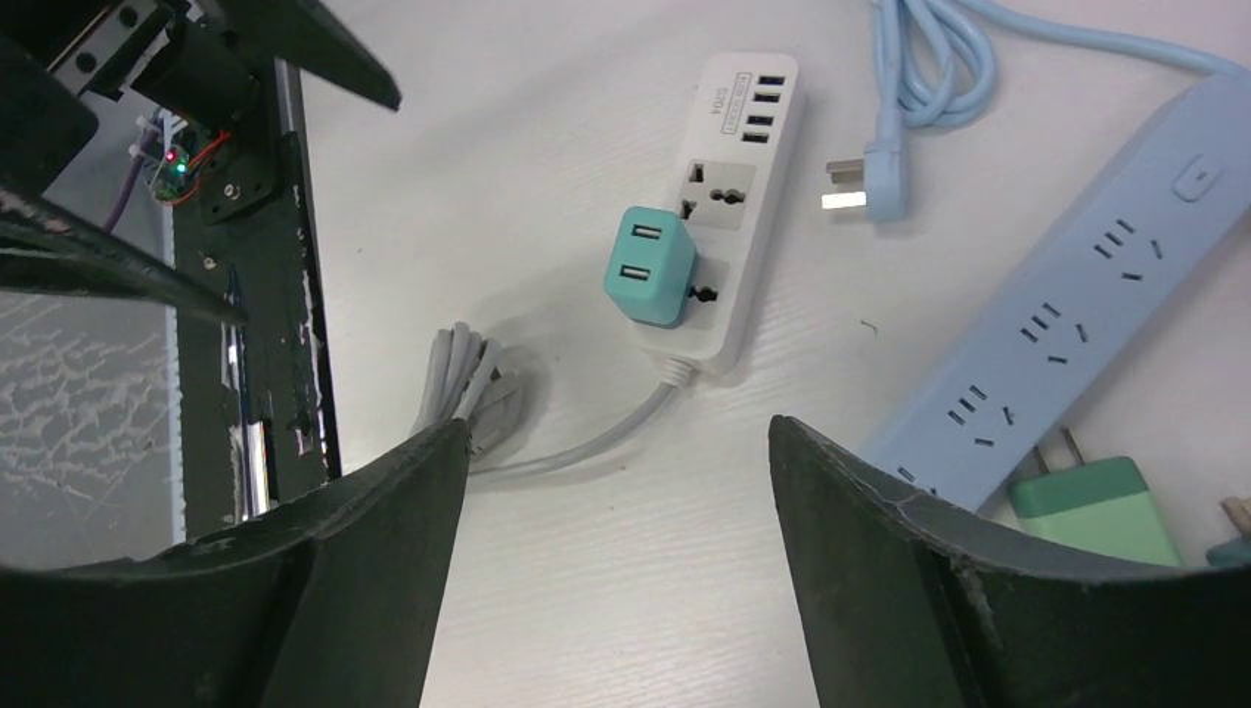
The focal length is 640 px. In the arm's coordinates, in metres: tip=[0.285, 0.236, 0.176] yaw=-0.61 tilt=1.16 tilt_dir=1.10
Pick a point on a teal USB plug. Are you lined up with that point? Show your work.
Teal USB plug: pixel (649, 273)
Where the gripper would land if it went straight down: (727, 476)
Error right in the picture ≈ -0.016 m
Error up in the picture ≈ 0.075 m
Picture right, in the arm's axes = (cos(yaw), sin(yaw)) = (cos(-0.61), sin(-0.61)) = (0.820, -0.573)
Picture up, in the arm's axes = (-sin(yaw), cos(yaw)) = (0.573, 0.820)
Move = error right × picture right + error up × picture up = -0.016 × (0.820, -0.573) + 0.075 × (0.573, 0.820) = (0.030, 0.071) m
New position = tip + move = (0.285, 0.236) + (0.030, 0.071) = (0.315, 0.307) m
Distance to move = √(0.030² + 0.071²) = 0.077 m
Lined up (within 0.02 m)? 0.077 ≥ 0.02, so no
